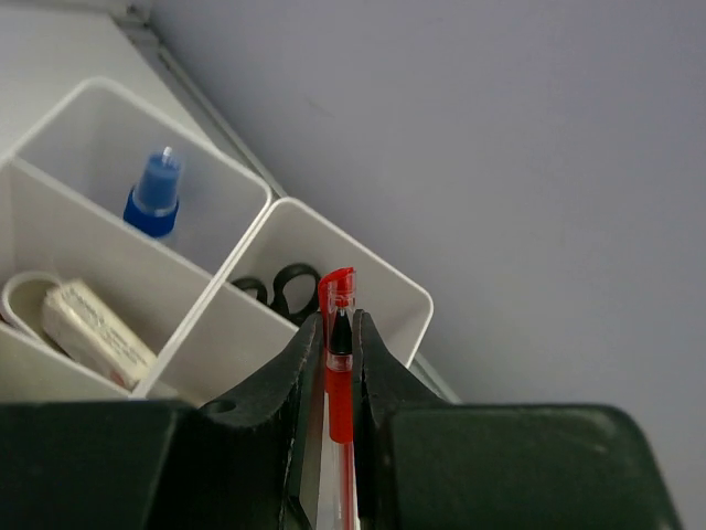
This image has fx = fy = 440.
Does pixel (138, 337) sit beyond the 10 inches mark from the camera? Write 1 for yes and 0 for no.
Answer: 0
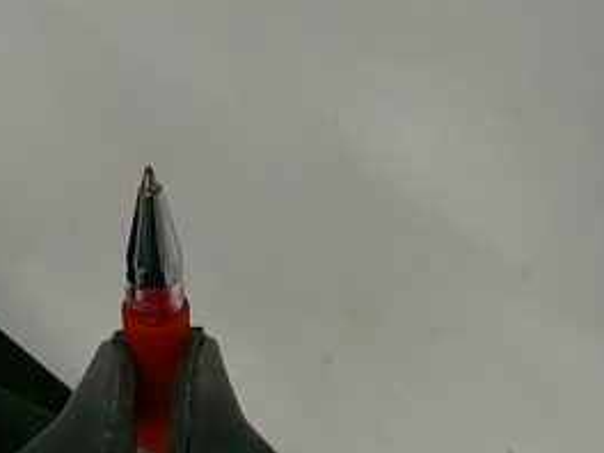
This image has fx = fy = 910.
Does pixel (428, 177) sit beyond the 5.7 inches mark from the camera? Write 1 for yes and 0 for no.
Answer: 1
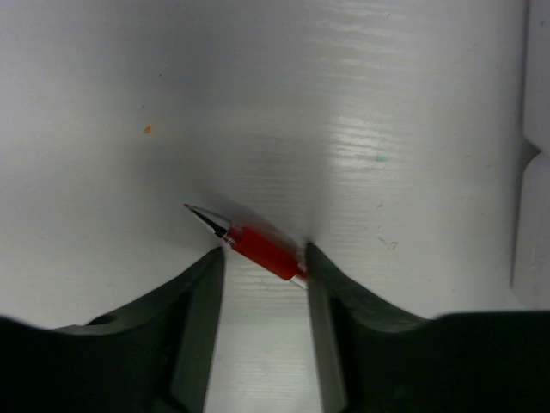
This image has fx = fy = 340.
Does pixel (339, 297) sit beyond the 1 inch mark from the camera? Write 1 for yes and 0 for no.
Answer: 1
